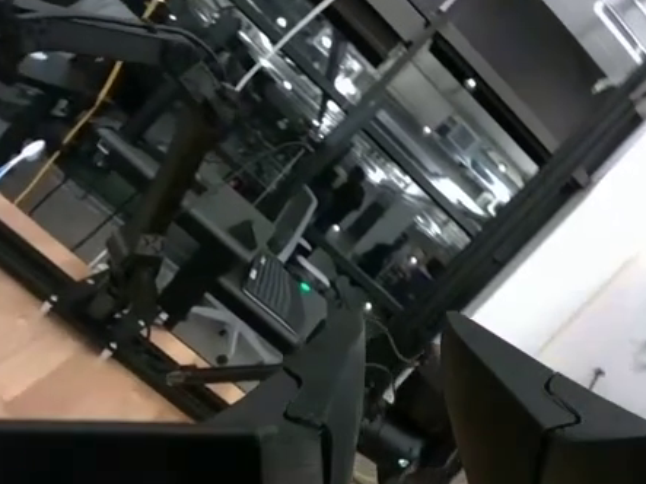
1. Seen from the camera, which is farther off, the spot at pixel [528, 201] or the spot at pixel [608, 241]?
the spot at pixel [608, 241]
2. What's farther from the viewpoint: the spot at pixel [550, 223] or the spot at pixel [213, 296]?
the spot at pixel [550, 223]
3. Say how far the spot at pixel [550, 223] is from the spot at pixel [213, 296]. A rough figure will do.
2.8m
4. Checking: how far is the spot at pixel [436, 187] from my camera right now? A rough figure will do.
3.6m
